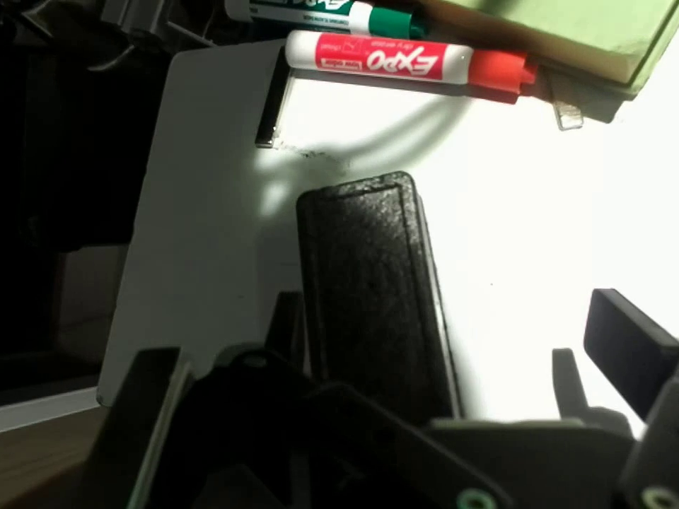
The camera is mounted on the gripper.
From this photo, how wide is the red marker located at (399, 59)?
1.6 centimetres
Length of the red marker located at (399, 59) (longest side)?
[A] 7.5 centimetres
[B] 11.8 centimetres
B
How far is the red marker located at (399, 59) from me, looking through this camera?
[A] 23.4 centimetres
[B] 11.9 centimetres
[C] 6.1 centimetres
A
